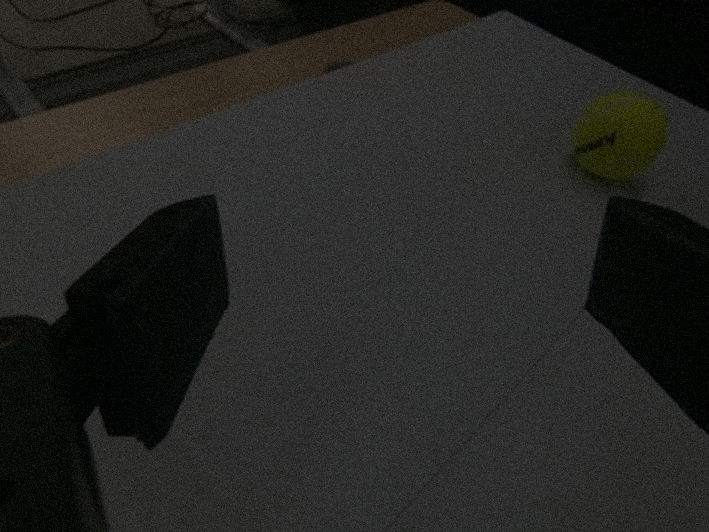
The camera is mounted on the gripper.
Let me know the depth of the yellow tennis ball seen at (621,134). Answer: about 0.339 metres
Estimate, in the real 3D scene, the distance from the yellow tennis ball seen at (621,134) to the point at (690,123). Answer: about 0.197 metres
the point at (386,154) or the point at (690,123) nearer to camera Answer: the point at (386,154)
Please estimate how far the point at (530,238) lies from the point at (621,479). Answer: about 0.161 metres
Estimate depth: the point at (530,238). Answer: about 0.327 metres
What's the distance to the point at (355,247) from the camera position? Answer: about 0.304 metres
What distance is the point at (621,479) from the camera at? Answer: about 0.223 metres
